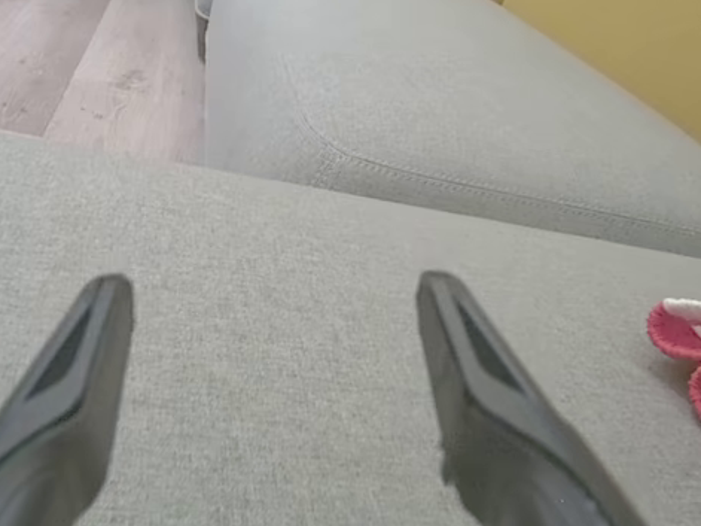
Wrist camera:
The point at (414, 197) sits 600 millimetres from the camera.
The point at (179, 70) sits 1618 millimetres from the camera.
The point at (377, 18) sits 901 millimetres from the camera.
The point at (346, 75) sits 700 millimetres from the camera.
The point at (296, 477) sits 212 millimetres from the camera.
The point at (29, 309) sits 237 millimetres from the camera.
